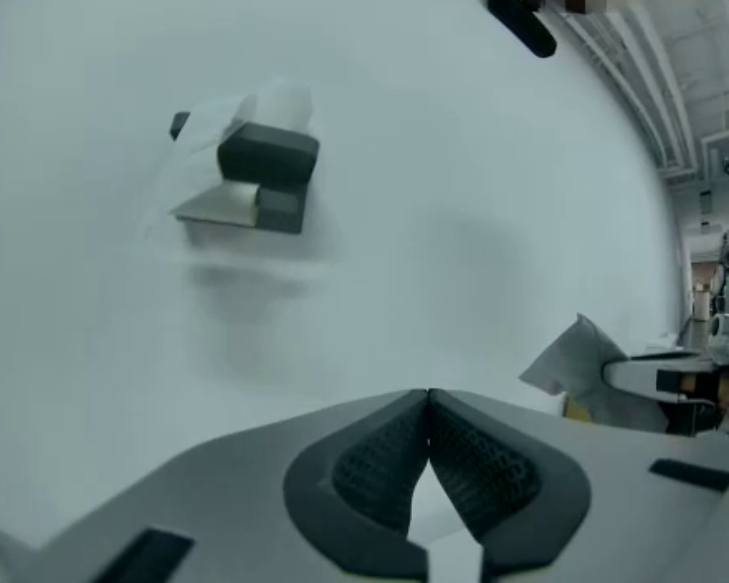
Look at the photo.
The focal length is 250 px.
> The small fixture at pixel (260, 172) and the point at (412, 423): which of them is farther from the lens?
It's the small fixture at pixel (260, 172).
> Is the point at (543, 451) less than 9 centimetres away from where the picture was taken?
yes
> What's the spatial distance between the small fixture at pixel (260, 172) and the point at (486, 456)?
35.6 centimetres or so.
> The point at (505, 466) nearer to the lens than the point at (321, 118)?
yes
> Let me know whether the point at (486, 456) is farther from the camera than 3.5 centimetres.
yes
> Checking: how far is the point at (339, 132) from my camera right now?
I'd say 37.5 centimetres.
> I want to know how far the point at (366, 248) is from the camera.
About 39.9 centimetres from the camera.
